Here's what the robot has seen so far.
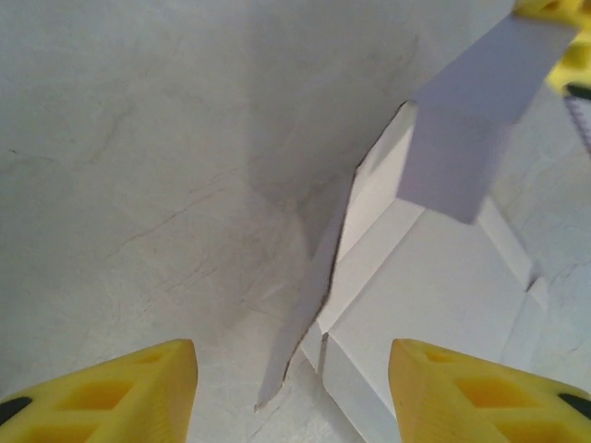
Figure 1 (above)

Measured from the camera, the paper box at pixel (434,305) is 10.8 inches away.
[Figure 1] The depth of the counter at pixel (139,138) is 7.8 inches.
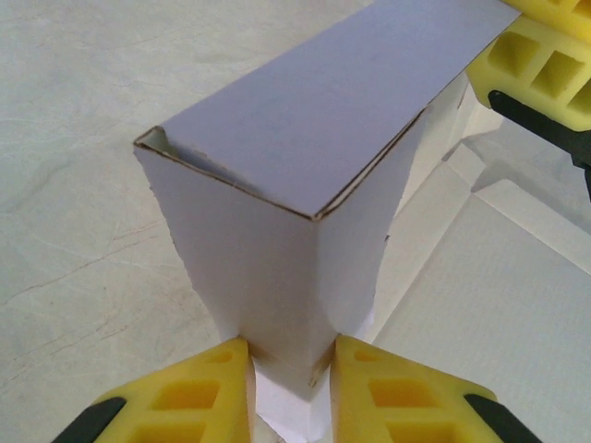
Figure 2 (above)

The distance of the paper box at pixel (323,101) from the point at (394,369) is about 2.1 inches.
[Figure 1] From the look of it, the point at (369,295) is 9.8 inches from the camera.
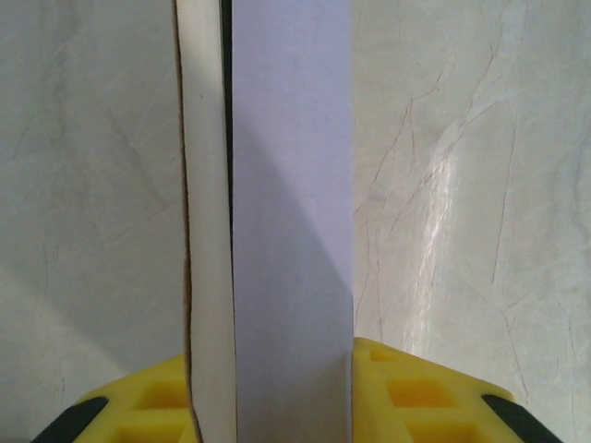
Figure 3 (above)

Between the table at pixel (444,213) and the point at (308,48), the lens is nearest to the point at (308,48).
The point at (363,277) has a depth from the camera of 8.4 inches.
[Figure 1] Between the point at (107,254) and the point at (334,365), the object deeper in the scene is the point at (334,365).
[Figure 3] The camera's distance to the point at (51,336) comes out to 7.8 inches.
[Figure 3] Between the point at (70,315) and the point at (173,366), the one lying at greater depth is the point at (70,315).
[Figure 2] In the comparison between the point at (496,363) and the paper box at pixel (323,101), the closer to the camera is the paper box at pixel (323,101).
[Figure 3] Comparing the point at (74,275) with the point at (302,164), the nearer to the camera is the point at (302,164).
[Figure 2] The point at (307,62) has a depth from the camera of 2.7 inches.
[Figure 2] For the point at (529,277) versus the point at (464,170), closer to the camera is the point at (529,277).
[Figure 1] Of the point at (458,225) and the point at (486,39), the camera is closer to the point at (486,39).
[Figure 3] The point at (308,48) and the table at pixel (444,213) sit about 6.7 inches from each other.
